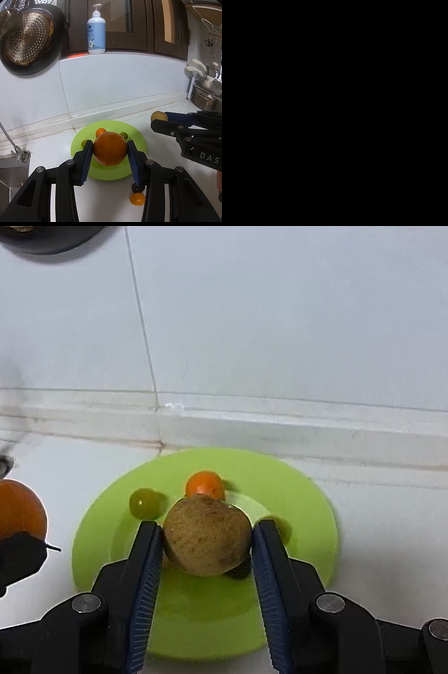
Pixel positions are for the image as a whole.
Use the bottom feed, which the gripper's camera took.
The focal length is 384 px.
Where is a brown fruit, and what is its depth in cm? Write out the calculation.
Pixel: (206, 534)
Edges: (200, 577), (212, 498)
Span in the image = sqrt((212 - 200)^2 + (577 - 498)^2) = 80 px
Actual span: about 2.5 cm
Depth = focal length * actual span / span in the image = 384 * 2.5 / 80 = 12.0 cm
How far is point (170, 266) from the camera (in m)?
0.329
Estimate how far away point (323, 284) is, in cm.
30.1
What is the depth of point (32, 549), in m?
0.130
